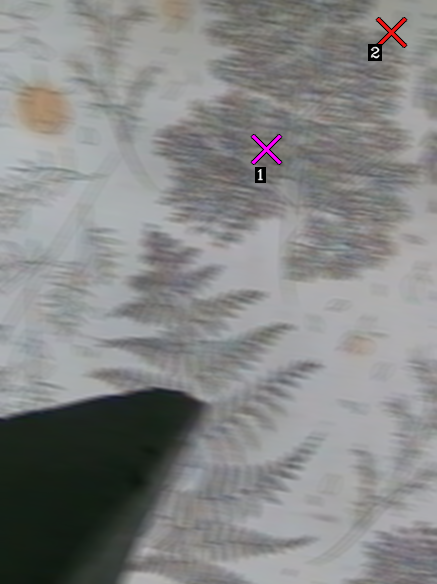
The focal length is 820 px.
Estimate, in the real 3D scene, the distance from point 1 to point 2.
72 mm
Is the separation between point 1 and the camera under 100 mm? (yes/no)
No
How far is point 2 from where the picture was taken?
323 mm
